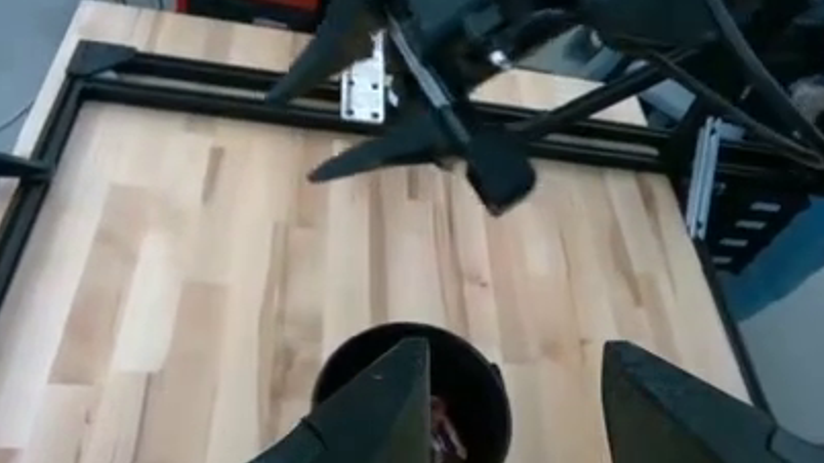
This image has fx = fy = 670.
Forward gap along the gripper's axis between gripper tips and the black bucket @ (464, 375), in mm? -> 373 millimetres
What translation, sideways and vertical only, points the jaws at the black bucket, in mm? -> left 7 millimetres, down 221 millimetres
